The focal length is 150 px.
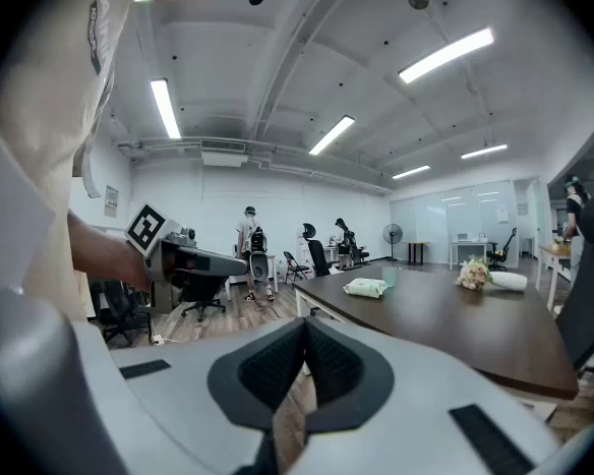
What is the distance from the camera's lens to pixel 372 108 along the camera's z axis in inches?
100.72

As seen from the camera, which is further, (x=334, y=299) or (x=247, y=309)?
(x=247, y=309)

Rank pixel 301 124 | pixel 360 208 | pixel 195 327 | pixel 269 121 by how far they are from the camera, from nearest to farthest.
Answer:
1. pixel 195 327
2. pixel 269 121
3. pixel 301 124
4. pixel 360 208

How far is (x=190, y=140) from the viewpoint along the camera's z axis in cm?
270.5

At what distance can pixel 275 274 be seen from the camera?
304.0 cm

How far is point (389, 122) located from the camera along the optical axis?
2.916m

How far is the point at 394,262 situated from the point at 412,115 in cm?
449.3

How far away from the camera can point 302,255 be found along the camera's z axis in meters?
4.137

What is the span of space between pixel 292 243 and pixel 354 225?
2.376 metres

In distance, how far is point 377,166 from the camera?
491.7 centimetres

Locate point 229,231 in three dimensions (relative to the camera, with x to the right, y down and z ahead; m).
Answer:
(-1.638, -0.153, 3.567)

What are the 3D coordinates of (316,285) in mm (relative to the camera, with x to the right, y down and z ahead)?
(117, 287, 886)

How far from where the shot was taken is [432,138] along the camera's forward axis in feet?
9.854

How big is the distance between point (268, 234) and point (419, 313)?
3.720 metres

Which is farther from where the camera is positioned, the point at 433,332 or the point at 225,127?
the point at 225,127

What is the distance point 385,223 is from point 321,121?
4.636 metres

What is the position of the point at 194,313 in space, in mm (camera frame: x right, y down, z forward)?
(-1591, 1159, 1985)

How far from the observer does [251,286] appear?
253.3 cm

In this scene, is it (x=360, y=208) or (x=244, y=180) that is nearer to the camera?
(x=244, y=180)

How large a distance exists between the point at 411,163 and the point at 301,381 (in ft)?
21.754

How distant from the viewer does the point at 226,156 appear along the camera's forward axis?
2.924 m

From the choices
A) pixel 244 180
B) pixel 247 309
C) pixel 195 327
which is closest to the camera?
pixel 195 327

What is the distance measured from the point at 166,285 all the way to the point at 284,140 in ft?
14.744
